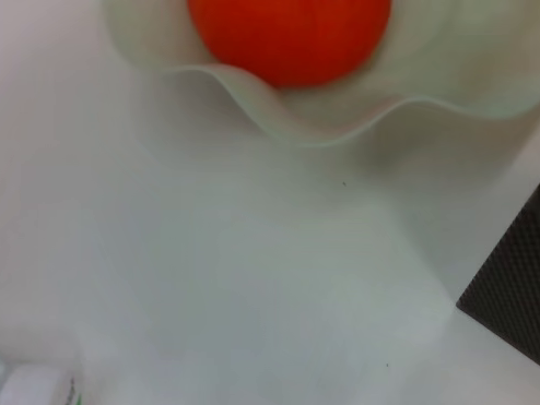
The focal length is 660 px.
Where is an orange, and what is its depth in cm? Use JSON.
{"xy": [294, 43], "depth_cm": 25.3}
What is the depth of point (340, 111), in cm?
28.3
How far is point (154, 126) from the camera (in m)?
0.290
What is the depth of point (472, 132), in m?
0.281
